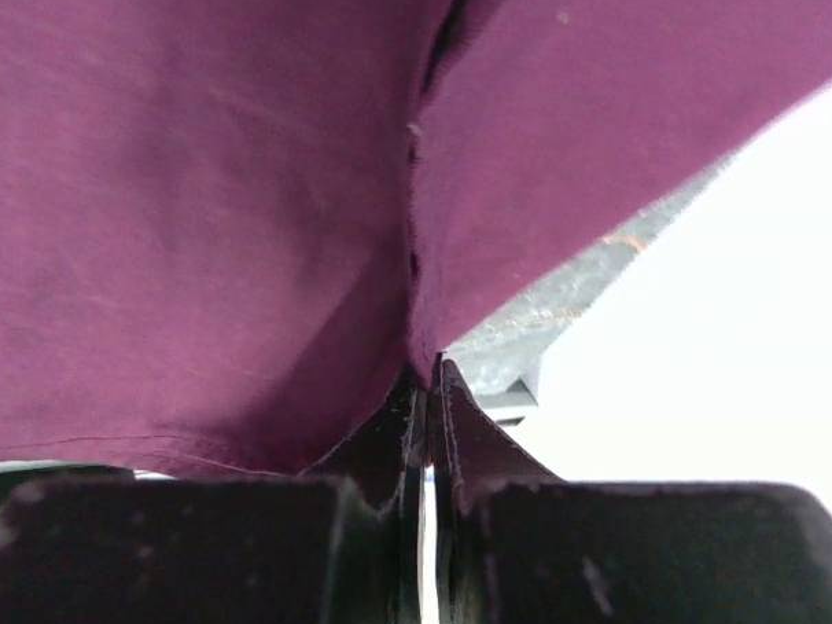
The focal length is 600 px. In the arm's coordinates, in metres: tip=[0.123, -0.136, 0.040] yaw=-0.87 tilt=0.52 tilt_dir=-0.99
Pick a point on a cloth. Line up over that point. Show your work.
Cloth: at (170, 249)
Going straight down, the gripper lands at: (376, 286)
Error right in the image ~ -0.043 m
Error up in the image ~ 0.038 m
Image right, in the arm's axes = (cos(yaw), sin(yaw)) = (cos(-0.87), sin(-0.87)) = (0.645, -0.764)
Image up, in the arm's axes = (-sin(yaw), cos(yaw)) = (0.764, 0.645)
Move = error right * image right + error up * image up = -0.043 * (0.645, -0.764) + 0.038 * (0.764, 0.645) = (0.001, 0.057) m
New position = tip + move = (0.123, -0.136) + (0.001, 0.057) = (0.124, -0.079) m
Distance to move = sqrt(0.001**2 + 0.057**2) = 0.057 m
Lined up before the move (within 0.02 m)? 0.057 >= 0.02, so no
